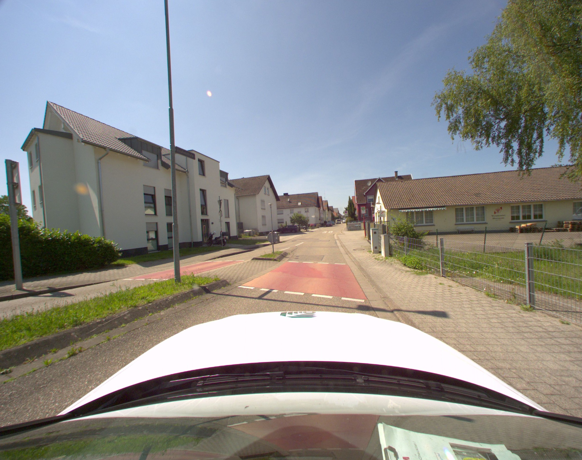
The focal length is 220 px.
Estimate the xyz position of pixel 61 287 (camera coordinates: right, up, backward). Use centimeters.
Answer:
(-765, -190, -713)

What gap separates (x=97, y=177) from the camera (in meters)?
13.3

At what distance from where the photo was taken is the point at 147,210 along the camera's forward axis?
16.8m

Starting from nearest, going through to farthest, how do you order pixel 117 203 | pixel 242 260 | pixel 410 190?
pixel 242 260
pixel 117 203
pixel 410 190

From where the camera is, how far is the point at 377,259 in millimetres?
9953

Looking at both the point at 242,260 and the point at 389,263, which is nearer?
the point at 389,263

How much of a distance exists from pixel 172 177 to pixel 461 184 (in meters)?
29.3

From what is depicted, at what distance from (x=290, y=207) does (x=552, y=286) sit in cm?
6526

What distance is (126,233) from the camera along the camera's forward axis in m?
14.8

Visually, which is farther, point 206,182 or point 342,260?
point 206,182

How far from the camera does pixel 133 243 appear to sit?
1529 cm

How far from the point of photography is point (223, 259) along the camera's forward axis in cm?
1297

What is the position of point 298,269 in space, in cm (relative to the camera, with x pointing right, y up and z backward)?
(12, -154, -824)

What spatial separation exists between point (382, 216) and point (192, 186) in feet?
64.0

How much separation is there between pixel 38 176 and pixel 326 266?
20.6m

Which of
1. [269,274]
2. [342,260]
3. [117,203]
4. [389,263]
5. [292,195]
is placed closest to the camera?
[269,274]

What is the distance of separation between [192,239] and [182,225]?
162 cm

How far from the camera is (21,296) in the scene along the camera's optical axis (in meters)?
6.26

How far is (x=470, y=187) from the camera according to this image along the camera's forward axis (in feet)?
77.6

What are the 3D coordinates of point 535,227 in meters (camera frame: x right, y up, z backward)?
(21.69, 0.07, -19.66)

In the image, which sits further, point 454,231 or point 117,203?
point 454,231

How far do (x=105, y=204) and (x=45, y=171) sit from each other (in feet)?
16.2

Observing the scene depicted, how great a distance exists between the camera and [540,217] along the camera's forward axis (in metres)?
20.7
